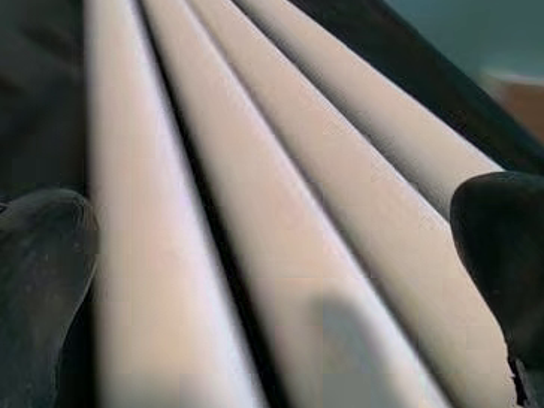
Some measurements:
Q: From where this photo was taken, how far away is the spot at pixel (x=344, y=350)?
a. 3 inches
b. 11 inches
c. 22 inches
d. 5 inches
A: d
Q: What's the 3D distance the spot at pixel (x=305, y=302) to the spot at pixel (x=510, y=177)?
a. 6 inches
b. 3 inches
c. 4 inches
A: b
Q: What's the distance to the spot at pixel (x=305, y=302) from the camera position?
a. 11 inches
b. 2 inches
c. 3 inches
d. 6 inches
A: d
